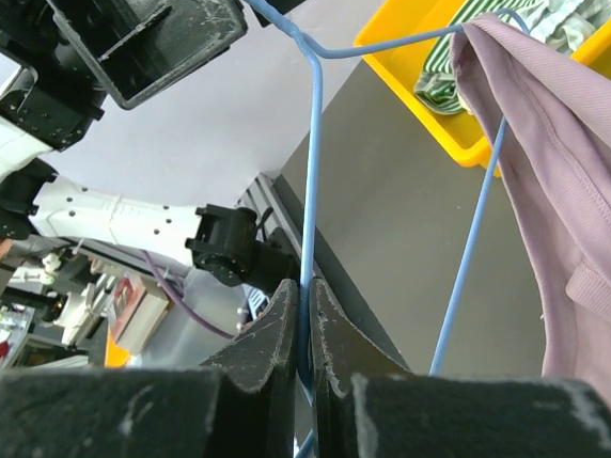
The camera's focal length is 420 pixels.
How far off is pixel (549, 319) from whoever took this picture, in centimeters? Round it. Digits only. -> 27
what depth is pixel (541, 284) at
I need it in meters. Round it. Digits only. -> 0.28
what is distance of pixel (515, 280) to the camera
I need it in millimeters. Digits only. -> 344
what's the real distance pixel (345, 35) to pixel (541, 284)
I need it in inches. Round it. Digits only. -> 25
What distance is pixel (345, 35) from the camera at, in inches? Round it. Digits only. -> 30
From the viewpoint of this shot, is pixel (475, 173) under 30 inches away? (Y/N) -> Y.
